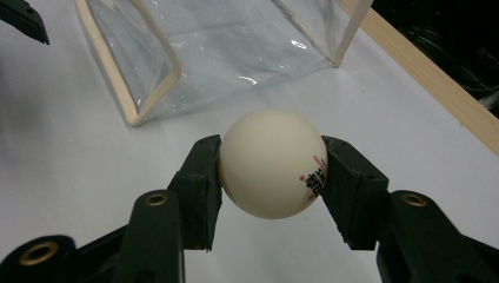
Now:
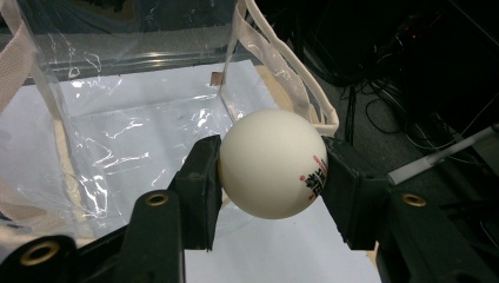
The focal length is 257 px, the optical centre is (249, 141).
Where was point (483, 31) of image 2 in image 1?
out of view
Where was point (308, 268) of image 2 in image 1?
[391, 131]
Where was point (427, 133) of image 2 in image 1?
[479, 76]
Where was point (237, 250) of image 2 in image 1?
[300, 111]
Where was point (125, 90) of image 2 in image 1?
out of view
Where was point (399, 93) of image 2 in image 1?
[439, 38]
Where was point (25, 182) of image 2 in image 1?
[50, 45]
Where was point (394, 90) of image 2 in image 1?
[433, 35]
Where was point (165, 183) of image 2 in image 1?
[205, 49]
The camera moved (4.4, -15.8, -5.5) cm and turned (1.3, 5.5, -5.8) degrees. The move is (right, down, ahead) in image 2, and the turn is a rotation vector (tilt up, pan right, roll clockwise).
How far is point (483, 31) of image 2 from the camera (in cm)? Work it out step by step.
Match in image 1: out of view, so can't triangulate
Depth by eye ~ 75.1 cm
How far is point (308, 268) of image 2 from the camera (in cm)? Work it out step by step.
Match in image 1: (391, 131)
Lens distortion: small
Corrected for the turn = (391, 131) rotated by (-1.3, -5.5, 5.8) degrees = (360, 150)
Disparity in y = 150 - 268 = -118 px
Pixels from centre = 150 - 141 = 9 px
Depth = (focal length * move down - pixels from centre * move ahead) / disparity = (257 * (-15.8) - 9 * (-5.5)) / (-118) = (-4060.6 - (-49.5)) / (-118) = -4011.1 / (-118) = 34.0 cm
